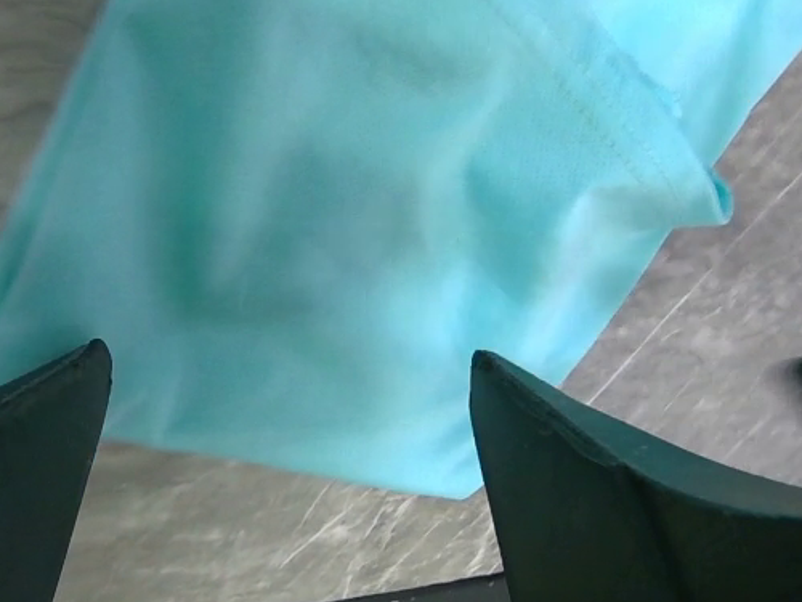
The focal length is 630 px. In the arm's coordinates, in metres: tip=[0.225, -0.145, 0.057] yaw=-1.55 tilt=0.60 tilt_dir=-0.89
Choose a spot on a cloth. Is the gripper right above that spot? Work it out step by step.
Cloth: pixel (369, 142)
Spot straight below the gripper: (227, 288)
Offset right in the image ≈ 0.043 m
Offset up in the image ≈ 0.038 m
Image right, in the arm's axes = (cos(yaw), sin(yaw)) = (cos(-1.55), sin(-1.55)) = (0.021, -1.000)
Image up, in the arm's axes = (-sin(yaw), cos(yaw)) = (1.000, 0.021)
Move = offset right · image right + offset up · image up = 0.043 · (0.021, -1.000) + 0.038 · (1.000, 0.021) = (0.039, -0.042) m
Target = tip + move = (0.225, -0.145) + (0.039, -0.042) = (0.264, -0.187) m
Distance to move = √(0.039² + (-0.042)²) = 0.057 m
Lined up (within 0.02 m)? 0.057 ≥ 0.02, so no
